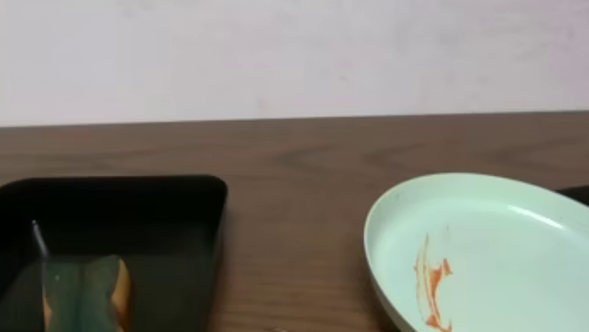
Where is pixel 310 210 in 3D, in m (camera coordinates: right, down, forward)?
(0.012, 0.037, 0.452)

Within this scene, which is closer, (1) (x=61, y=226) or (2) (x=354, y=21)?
(1) (x=61, y=226)

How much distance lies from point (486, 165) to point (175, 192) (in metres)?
0.28

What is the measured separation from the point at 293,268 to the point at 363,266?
4.8 centimetres

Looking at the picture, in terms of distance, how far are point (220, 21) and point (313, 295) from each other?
315 mm

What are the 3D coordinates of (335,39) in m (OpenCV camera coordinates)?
(0.039, -0.124, 0.568)

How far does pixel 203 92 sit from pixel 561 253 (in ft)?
1.24

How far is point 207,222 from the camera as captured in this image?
16.38 inches

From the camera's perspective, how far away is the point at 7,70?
58.3 cm

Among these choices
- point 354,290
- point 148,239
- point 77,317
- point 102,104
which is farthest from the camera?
point 102,104

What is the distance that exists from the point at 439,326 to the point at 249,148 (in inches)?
11.93

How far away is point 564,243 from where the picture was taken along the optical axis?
0.37 metres

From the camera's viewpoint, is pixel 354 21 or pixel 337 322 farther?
pixel 354 21

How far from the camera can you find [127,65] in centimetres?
58.0

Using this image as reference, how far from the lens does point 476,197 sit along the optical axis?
0.39m

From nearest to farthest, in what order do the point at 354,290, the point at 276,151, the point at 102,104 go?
the point at 354,290 < the point at 276,151 < the point at 102,104

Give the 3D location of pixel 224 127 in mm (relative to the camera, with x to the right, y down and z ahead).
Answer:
(-78, -41, 601)

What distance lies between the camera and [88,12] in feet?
1.81

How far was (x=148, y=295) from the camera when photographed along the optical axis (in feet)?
1.17

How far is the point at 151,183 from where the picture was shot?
0.41 meters

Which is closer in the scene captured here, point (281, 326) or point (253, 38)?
point (281, 326)

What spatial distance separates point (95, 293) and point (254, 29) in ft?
1.11

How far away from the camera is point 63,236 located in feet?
1.37
